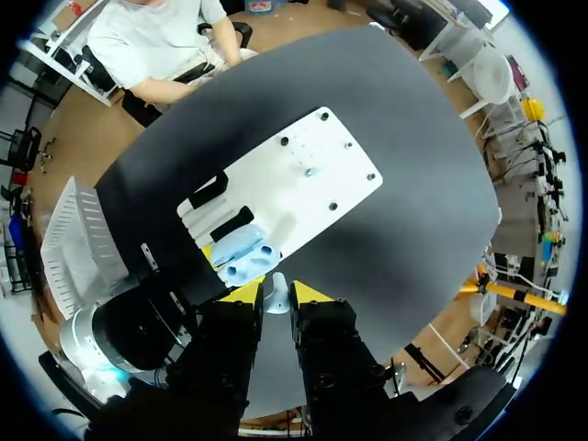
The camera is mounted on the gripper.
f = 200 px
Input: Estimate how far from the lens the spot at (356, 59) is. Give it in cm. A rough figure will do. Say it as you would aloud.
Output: Thirty centimetres.
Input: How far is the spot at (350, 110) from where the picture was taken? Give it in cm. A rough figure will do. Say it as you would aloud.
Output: Twenty-nine centimetres.
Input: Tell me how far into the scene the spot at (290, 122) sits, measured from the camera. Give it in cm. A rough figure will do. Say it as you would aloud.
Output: Twenty-nine centimetres.
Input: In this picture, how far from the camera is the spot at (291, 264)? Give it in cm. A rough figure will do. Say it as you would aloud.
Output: Twenty-eight centimetres.
